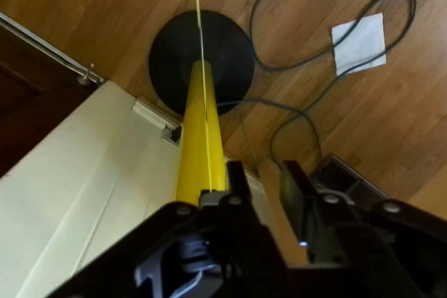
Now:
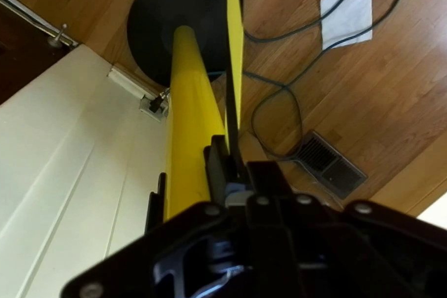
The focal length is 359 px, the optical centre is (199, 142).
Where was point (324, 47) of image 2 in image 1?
[338, 73]
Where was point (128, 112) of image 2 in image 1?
[150, 143]
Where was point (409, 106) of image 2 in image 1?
[429, 127]
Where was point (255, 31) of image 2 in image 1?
[270, 61]
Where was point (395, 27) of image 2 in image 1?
[409, 51]
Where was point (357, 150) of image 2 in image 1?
[378, 172]
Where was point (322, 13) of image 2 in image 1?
[334, 41]
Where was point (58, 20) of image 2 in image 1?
[87, 60]
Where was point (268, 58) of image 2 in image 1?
[283, 86]
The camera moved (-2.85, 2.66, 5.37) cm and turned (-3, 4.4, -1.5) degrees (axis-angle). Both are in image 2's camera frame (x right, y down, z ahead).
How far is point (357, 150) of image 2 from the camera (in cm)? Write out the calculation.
In image 1: (378, 172)
Lens distortion: small
Corrected for the turn = (378, 172) rotated by (3, -4.4, 1.5) degrees = (344, 157)
Disparity in x = 344 - 357 = -13 px
Pixels from centre = 344 - 199 = 145 px
Depth = (focal length × move right - pixels from centre × move ahead) / disparity = (359 × (-2.85) - 145 × 5.37) / (-13) = (-1023.15 - 778.65) / (-13) = -1801.8 / (-13) = 138.6 cm
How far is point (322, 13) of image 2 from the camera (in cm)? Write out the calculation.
In image 1: (334, 41)
Lens distortion: small
Corrected for the turn = (334, 41) rotated by (3, -4.4, 1.5) degrees = (308, 26)
Disparity in x = 308 - 322 = -14 px
Pixels from centre = 308 - 199 = 109 px
Depth = (focal length × move right - pixels from centre × move ahead) / disparity = (359 × (-2.85) - 109 × 5.37) / (-14) = (-1023.15 - 585.33) / (-14) = -1608.48 / (-14) = 114.9 cm
